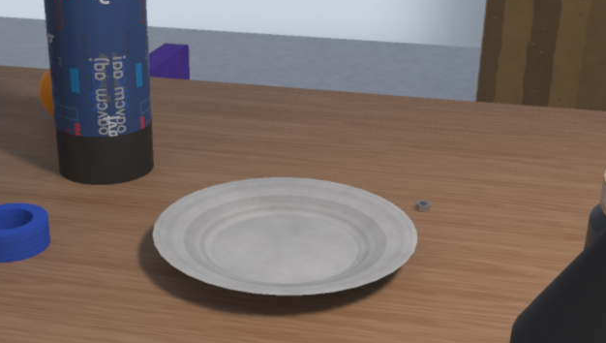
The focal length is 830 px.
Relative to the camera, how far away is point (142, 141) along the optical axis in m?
0.65

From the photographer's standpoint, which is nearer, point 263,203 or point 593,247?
point 593,247

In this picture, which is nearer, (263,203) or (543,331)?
(543,331)

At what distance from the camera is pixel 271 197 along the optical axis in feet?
1.98

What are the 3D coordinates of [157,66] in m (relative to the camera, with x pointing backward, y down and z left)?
(-2.888, -0.368, 0.510)

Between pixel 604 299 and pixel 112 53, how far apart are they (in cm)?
47.1

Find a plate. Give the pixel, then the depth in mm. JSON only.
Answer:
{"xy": [285, 235], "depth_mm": 561}

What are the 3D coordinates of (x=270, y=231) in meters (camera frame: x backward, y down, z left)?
(-0.567, 0.041, 0.022)

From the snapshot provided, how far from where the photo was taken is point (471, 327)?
0.47 metres

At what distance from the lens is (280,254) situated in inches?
21.11

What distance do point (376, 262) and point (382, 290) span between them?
0.02 meters

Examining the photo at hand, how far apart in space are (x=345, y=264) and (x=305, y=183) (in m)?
0.10

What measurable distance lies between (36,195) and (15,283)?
13.4cm

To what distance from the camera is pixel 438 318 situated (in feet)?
1.57

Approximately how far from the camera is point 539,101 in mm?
2342

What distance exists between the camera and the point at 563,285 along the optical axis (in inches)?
8.68

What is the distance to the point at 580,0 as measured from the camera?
2.22 m
